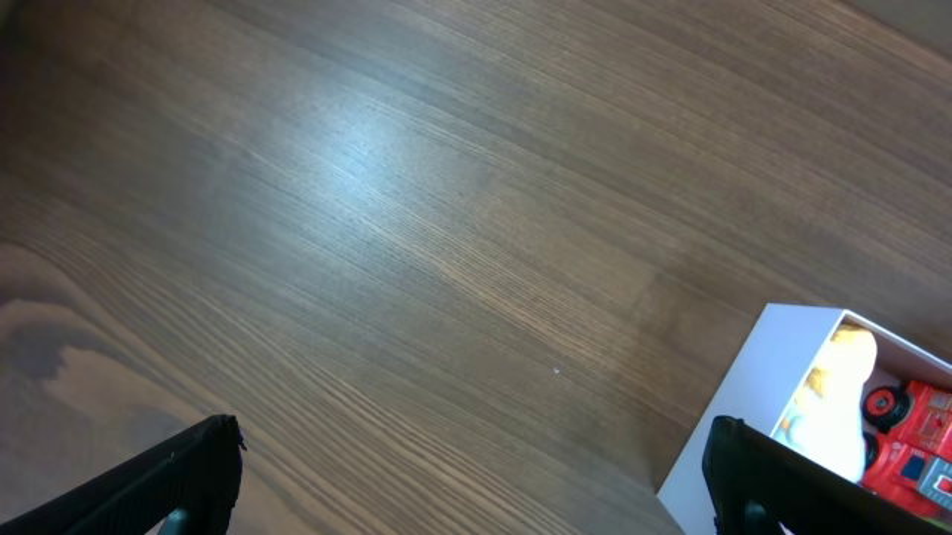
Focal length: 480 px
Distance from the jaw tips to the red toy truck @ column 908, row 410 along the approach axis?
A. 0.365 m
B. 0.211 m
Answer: B.
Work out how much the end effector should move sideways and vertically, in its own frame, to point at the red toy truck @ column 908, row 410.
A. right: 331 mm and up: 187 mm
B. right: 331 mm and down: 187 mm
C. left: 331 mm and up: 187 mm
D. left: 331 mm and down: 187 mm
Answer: B.
